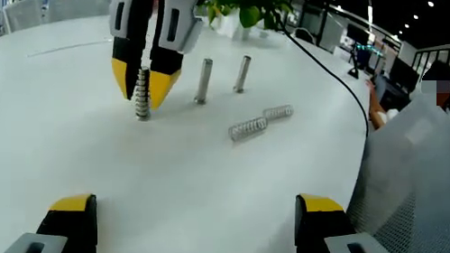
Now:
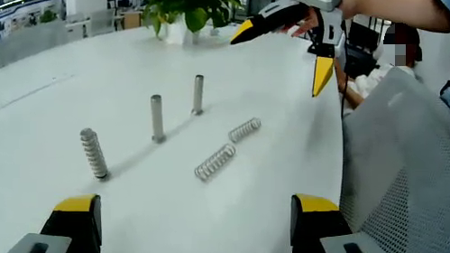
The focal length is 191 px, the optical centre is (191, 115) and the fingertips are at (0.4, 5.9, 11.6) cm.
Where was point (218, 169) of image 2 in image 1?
[249, 135]
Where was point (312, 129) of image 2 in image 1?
[337, 132]
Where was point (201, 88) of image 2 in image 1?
[246, 68]
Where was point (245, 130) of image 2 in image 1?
[279, 113]
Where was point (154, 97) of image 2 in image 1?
[206, 60]
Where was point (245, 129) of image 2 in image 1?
[279, 112]
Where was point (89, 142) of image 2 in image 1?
[145, 77]
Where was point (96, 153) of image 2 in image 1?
[146, 90]
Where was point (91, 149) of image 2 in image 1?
[144, 85]
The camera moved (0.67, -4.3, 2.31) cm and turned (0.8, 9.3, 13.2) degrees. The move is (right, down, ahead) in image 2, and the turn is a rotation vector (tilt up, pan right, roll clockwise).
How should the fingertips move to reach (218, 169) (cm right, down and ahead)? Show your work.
In image 1: (249, 135)
Lens distortion: small
Without the rotation = (249, 135) rotated by (-0.8, -9.3, -13.2) degrees = (220, 127)
Disparity in y = 127 - 169 = -42 px
Pixels from centre = 127 - 115 = 12 px
Depth = (focal length · move down - pixels from centre · move ahead) / disparity = (191 · (-4.3) - 12 · 2.31) / (-42) = (-821.3 - 27.72) / (-42) = -849.02 / (-42) = 20.2 cm
Right of the camera ≈ 2.9 cm
Down from the camera ≈ 6.0 cm
From the fingertips = (right, down, depth) - fingertips = (2.9, 6.0, 20.2) - (0.4, 5.9, 11.6) = (2.5, 0.1, 8.6) cm
Between the fingers? no
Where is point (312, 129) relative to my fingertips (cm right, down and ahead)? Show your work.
In image 1: (337, 132)
Lens distortion: too large to triangulate
Estimated depth ≈ 26.5 cm
Right of the camera ≈ 19.6 cm
Down from the camera ≈ 2.3 cm
From the fingertips = (right, down, depth) - fingertips = (19.6, 2.3, 26.5) - (0.4, 5.9, 11.6) = (19.2, -3.6, 14.9) cm
Between the fingers? no
